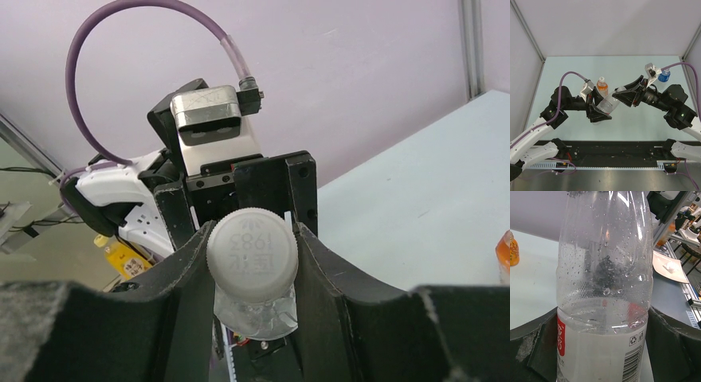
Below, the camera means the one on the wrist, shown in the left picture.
Relative to the camera, point (497, 202) is deeper than point (280, 286) by 46.1 cm.
Relative to the camera, point (299, 83) is deeper than the white cap at (253, 253) by 62.5 cm.
Relative to the camera, point (221, 77) is deeper than point (413, 275) by 14.1 cm.
